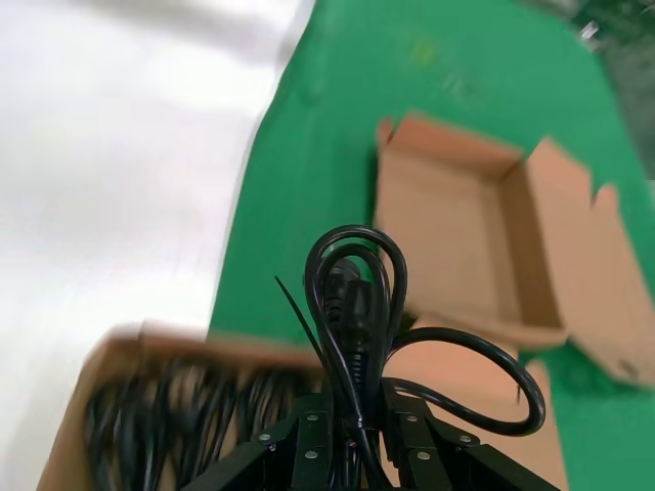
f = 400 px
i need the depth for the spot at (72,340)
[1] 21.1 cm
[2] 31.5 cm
2
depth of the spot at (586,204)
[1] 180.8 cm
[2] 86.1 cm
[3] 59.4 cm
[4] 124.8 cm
3
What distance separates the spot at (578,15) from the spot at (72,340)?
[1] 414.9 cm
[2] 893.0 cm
1
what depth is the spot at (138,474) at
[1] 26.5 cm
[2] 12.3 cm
1
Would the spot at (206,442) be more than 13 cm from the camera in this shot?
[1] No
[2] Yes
2
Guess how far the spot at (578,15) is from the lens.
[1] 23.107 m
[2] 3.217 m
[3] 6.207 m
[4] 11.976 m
2
